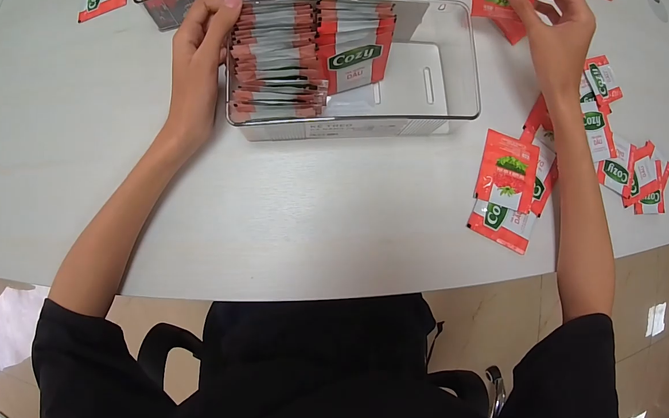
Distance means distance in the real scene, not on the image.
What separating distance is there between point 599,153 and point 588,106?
2.38 inches

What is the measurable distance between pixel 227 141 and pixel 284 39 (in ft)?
0.38

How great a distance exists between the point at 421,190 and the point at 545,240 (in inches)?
6.18

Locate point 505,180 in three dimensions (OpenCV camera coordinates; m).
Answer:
(0.175, -0.028, 0.331)

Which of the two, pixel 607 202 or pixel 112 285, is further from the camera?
pixel 607 202

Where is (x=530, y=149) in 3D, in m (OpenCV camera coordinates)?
(0.210, -0.061, 0.333)

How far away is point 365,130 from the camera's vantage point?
300mm

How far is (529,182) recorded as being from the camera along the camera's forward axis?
0.33 meters

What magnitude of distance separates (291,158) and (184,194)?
109 mm

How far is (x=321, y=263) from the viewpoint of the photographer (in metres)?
0.33

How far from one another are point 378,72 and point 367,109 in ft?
0.13

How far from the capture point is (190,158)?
0.31 metres

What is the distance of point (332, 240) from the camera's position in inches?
12.87

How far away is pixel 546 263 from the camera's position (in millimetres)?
339

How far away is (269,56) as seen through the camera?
25.5 centimetres

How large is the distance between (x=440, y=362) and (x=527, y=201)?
0.92 meters

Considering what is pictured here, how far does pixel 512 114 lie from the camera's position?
0.34m

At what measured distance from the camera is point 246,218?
1.050 feet

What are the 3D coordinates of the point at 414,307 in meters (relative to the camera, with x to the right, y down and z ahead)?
(0.141, 0.178, 0.607)
